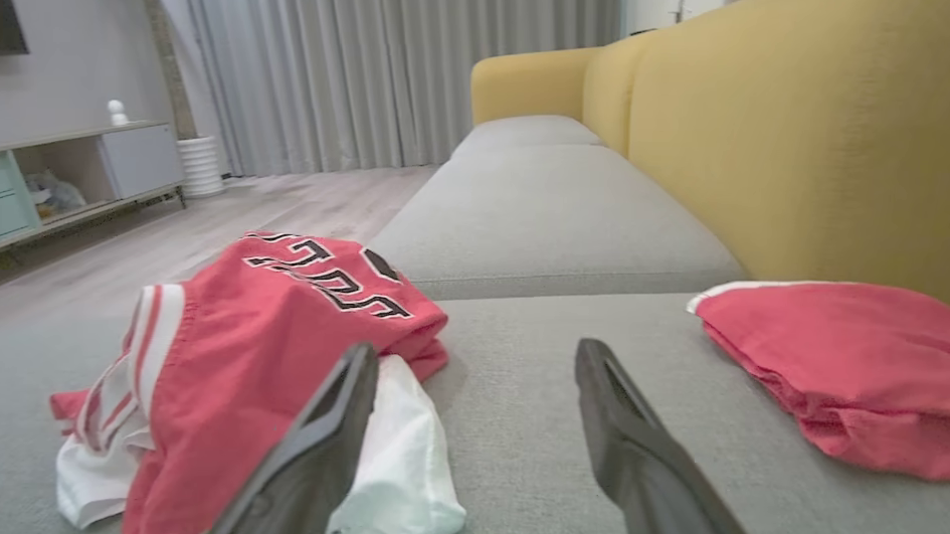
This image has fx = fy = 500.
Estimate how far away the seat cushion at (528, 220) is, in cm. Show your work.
True span ≈ 49.1 cm
Edge pixels: (388, 225), (692, 216)
Apparent span = √((692 − 388)² + (225 − 216)²) = 304 px
Distance = focal length × true span / apparent span = 500 × 49.1 / 304 = 80.8 cm
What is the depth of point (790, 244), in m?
0.592
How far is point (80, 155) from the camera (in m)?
2.343
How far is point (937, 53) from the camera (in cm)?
44.7
